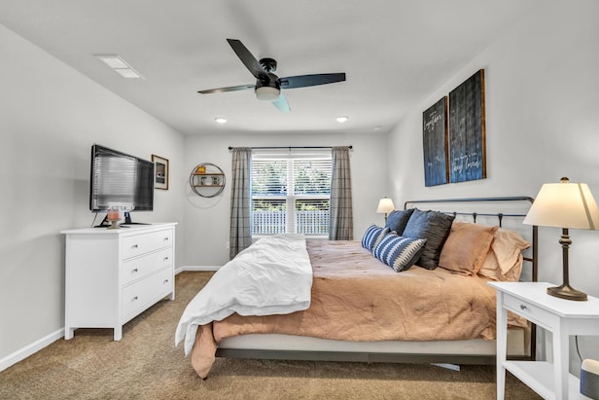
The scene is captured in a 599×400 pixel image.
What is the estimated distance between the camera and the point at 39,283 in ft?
7.43

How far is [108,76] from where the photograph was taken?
273cm

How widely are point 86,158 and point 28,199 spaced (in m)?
0.70

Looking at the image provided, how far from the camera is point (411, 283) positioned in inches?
73.9

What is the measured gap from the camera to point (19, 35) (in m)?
2.10

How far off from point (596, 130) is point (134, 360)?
10.8ft

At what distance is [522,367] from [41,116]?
3.80 m

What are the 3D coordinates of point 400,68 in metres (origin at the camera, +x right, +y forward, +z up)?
(0.96, 2.64, 1.25)

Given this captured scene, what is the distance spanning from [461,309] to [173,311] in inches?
110

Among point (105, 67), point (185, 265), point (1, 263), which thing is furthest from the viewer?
point (185, 265)

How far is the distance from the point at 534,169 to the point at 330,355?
6.11ft

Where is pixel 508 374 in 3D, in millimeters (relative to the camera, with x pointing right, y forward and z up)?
(1427, 1916, -1192)

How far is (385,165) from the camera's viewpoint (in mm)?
4967

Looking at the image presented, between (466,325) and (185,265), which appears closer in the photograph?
(466,325)

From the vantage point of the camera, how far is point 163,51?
7.52ft

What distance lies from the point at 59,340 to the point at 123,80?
98.6 inches

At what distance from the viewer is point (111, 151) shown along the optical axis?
2.65 metres

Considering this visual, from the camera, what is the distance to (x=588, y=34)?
151cm

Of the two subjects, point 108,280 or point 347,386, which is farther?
point 108,280

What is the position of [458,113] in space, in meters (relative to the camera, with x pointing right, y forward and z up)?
(1.53, 2.68, 0.84)

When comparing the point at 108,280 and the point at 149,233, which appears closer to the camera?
the point at 108,280

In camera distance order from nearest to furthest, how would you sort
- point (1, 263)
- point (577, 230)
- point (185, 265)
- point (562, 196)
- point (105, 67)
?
point (562, 196) → point (577, 230) → point (1, 263) → point (105, 67) → point (185, 265)

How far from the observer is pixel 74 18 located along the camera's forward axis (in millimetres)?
1893
